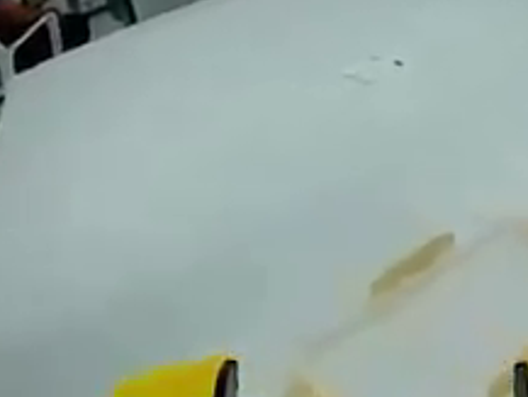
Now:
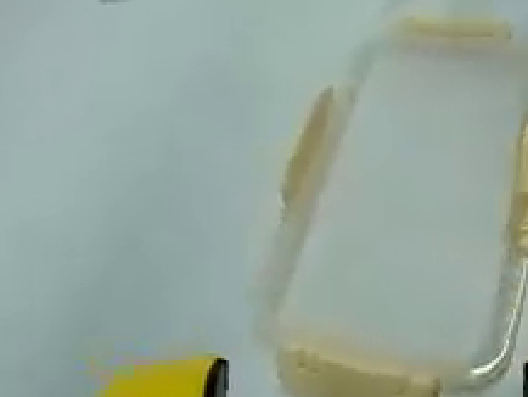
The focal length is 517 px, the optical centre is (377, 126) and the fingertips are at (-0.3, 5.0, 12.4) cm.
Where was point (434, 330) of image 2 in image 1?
out of view
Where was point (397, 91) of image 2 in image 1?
[500, 265]
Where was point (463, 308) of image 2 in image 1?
out of view
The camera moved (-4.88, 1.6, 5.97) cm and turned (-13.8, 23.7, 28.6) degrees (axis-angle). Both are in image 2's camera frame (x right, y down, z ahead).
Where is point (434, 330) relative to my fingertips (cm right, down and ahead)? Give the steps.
Match in image 1: out of view, so can't triangulate
Depth ~ 19.0 cm
Right of the camera ~ 2.2 cm
Down from the camera ~ 7.9 cm
Offset = (right, down, depth) - fingertips = (2.2, 7.9, 19.0) - (-0.3, 5.0, 12.4) = (2.5, 2.9, 6.6) cm
Between the fingers? no
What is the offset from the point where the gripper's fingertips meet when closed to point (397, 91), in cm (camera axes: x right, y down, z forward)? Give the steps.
Match in image 1: (500, 265)
Lens distortion: too large to triangulate
Depth ~ 26.8 cm
Right of the camera = (x - centre x) * depth / focal length = (397 - 377) * 26.8 / 517 = 1.0 cm
Down from the camera = (y - centre y) * depth / focal length = (91 - 126) * 26.8 / 517 = -1.8 cm
Offset = (right, down, depth) - fingertips = (1.0, -1.8, 26.8) - (-0.3, 5.0, 12.4) = (1.3, -6.8, 14.4) cm
Between the fingers? no
